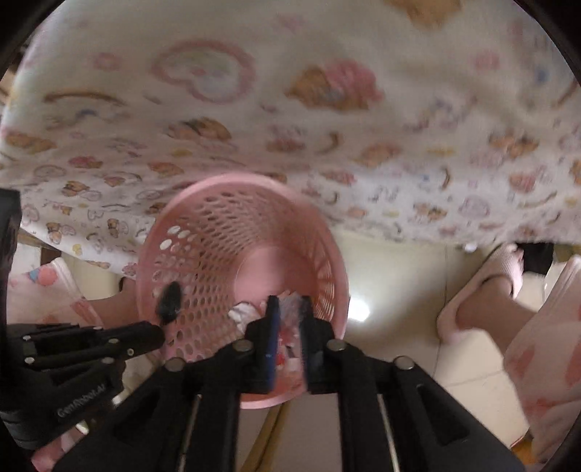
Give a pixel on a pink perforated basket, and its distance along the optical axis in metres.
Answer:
(236, 180), 0.203 metres

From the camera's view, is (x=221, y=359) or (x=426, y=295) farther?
(x=426, y=295)

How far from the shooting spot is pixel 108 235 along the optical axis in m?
0.277

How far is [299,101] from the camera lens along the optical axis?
2.75 inches

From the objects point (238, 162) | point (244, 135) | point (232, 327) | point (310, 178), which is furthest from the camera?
point (232, 327)

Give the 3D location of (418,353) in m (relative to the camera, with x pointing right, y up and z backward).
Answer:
(0.252, -0.210, -0.340)

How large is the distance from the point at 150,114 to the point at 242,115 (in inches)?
1.64

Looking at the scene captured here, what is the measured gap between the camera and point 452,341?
1.015 feet

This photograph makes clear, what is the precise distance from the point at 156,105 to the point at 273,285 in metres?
0.367

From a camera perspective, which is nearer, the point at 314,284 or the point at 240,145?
the point at 240,145

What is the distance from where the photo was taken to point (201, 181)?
215 mm

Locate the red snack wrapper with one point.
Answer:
[289, 327]

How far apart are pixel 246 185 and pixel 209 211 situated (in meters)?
0.080

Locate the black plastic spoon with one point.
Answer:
(169,298)

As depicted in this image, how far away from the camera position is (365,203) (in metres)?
0.219

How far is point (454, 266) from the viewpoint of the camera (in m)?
0.348

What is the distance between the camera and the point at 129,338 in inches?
4.45

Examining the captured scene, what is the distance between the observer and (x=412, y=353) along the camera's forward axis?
13.50 inches

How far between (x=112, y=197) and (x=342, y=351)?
0.253m

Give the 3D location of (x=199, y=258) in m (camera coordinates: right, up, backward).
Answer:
(-0.135, -0.020, -0.317)
